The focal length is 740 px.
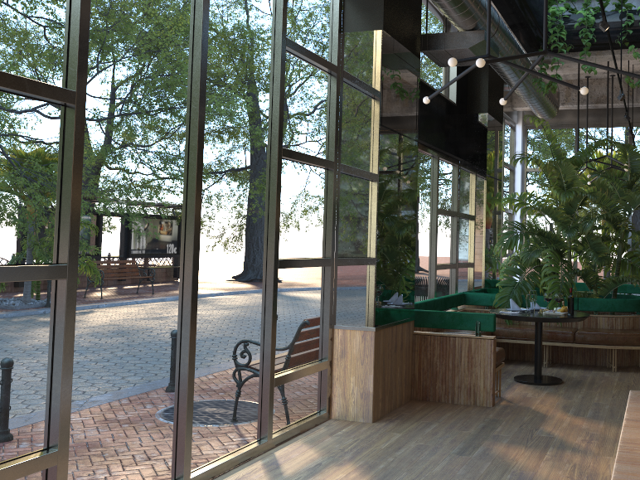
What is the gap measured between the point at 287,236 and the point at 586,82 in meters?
8.72

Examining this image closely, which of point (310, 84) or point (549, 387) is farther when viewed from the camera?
point (549, 387)

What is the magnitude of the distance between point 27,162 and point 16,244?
370mm

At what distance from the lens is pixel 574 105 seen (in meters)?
12.4

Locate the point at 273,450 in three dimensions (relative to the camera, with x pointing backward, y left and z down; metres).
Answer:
(-5.34, 0.32, 1.48)

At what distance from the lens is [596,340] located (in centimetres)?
852

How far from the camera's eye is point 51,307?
3611 millimetres

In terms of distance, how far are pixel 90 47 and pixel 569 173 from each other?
24.3 ft

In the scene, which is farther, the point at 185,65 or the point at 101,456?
the point at 185,65

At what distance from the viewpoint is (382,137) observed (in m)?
6.17

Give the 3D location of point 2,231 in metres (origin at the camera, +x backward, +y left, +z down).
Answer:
(-3.35, 1.34, -0.04)

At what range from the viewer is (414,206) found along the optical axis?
6.96m

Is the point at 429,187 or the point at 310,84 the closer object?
the point at 310,84

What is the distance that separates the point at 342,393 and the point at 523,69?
3008 millimetres

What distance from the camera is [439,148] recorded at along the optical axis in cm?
871

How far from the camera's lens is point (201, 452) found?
473 centimetres

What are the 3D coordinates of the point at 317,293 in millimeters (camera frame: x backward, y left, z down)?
(-6141, 9, 434)

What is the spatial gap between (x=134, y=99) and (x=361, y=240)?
2.61 m

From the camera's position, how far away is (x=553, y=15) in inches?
338

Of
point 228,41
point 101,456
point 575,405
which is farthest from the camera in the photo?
point 575,405

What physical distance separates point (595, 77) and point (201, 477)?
10.2m

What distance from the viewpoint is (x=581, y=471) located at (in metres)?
4.77

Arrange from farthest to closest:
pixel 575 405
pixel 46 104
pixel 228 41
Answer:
pixel 575 405, pixel 228 41, pixel 46 104
